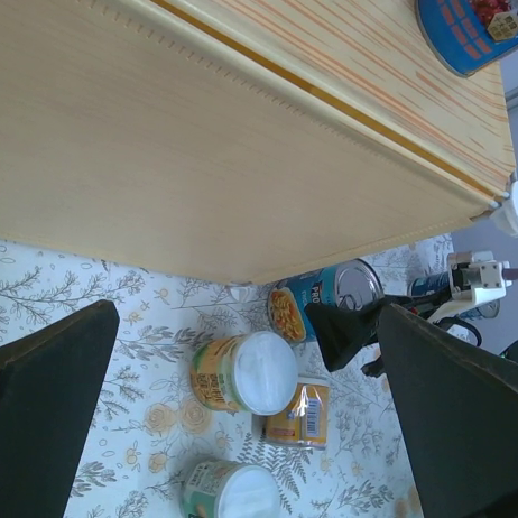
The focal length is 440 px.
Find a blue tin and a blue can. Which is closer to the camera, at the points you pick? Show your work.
Blue tin: at (475, 21), depth ≈ 24.3 cm
Blue can: at (348, 285), depth ≈ 47.2 cm
Compare the depths: 24.3 < 47.2
Closer to the camera: blue tin
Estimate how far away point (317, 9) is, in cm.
19.3
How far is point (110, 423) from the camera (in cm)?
39.0
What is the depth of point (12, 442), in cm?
9.0
